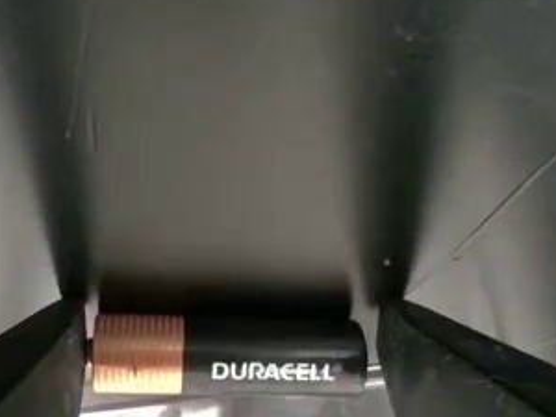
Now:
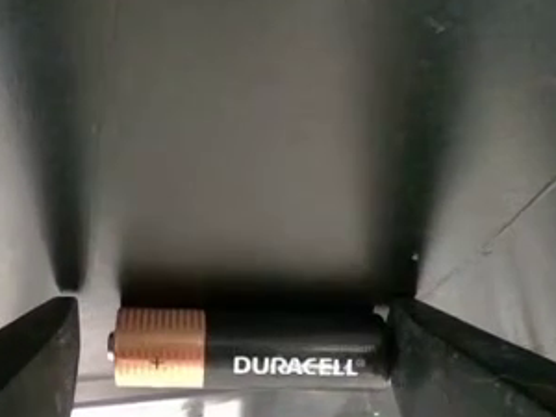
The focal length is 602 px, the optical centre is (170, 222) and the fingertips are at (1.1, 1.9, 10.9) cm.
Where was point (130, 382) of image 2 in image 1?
[108, 389]
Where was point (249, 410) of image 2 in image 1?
out of view
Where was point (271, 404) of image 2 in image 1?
[249, 411]
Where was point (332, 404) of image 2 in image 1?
[308, 410]
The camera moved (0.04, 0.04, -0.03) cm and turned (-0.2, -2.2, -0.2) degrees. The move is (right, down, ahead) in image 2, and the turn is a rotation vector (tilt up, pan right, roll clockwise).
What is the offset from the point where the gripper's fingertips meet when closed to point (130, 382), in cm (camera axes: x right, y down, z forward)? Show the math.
In image 1: (108, 389)
Lens distortion: small
Without the rotation = (108, 389) rotated by (0.2, 2.2, 0.2) degrees = (131, 386)
Parallax in y = 386 - 382 = 4 px, too small to triangulate
Depth ≈ 10.9 cm
Right of the camera = (x - centre x) · depth / focal length = (130 - 170) · 10.9 / 602 = -0.7 cm
Down from the camera = (y - centre y) · depth / focal length = (382 - 222) · 10.9 / 602 = 2.9 cm
Offset = (right, down, depth) - fingertips = (-0.7, 2.9, 10.9) - (1.1, 1.9, 10.9) = (-1.8, 1.0, 0.0) cm
Between the fingers? yes
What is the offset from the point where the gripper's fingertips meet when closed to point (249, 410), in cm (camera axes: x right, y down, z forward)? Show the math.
In image 1: out of view, so can't triangulate
Depth ≈ 15.3 cm
Right of the camera = (x - centre x) · depth / focal length = (249 - 170) · 15.3 / 602 = 2.0 cm
Down from the camera = (y - centre y) · depth / focal length = (410 - 222) · 15.3 / 602 = 4.8 cm
Offset = (right, down, depth) - fingertips = (2.0, 4.8, 15.3) - (1.1, 1.9, 10.9) = (0.9, 2.9, 4.4) cm
Between the fingers? no
